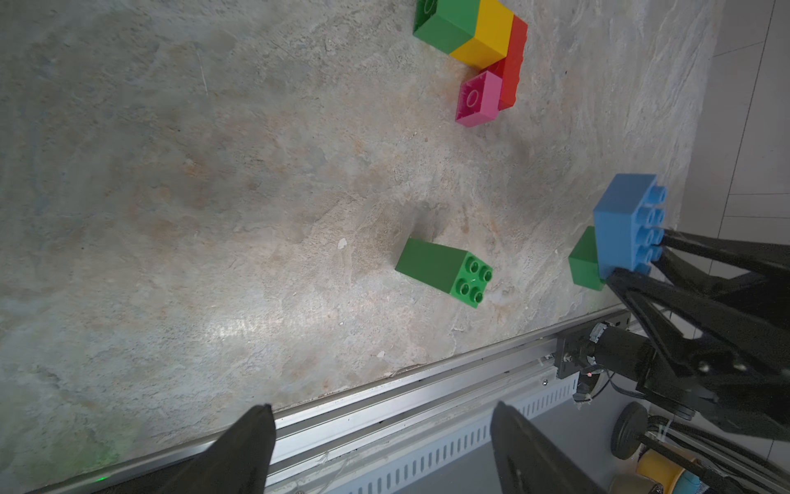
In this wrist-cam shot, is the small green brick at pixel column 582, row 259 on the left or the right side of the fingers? right
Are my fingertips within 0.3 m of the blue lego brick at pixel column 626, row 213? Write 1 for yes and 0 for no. 1
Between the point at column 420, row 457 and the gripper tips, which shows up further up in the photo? the gripper tips
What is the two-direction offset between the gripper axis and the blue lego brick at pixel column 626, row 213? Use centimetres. 13.7 right / 4.0 up
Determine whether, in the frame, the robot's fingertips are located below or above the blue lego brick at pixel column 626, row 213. below
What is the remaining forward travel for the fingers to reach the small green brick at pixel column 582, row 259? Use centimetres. 12.0
